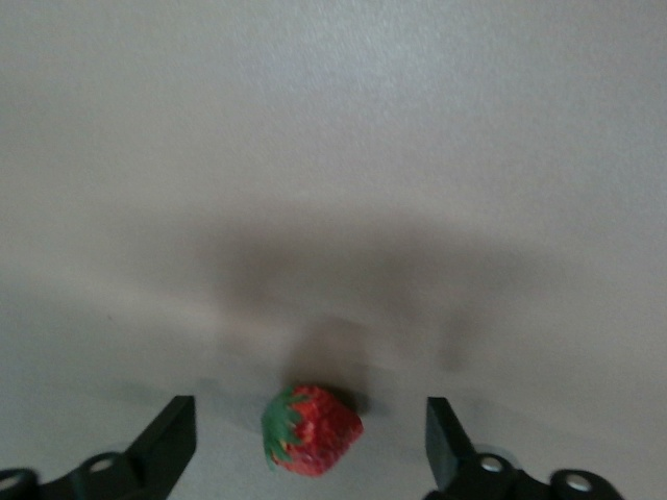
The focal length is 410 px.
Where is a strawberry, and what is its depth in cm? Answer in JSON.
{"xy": [309, 427], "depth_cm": 14.1}
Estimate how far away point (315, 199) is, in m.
0.142
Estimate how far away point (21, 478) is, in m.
0.098
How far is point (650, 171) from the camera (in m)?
0.134
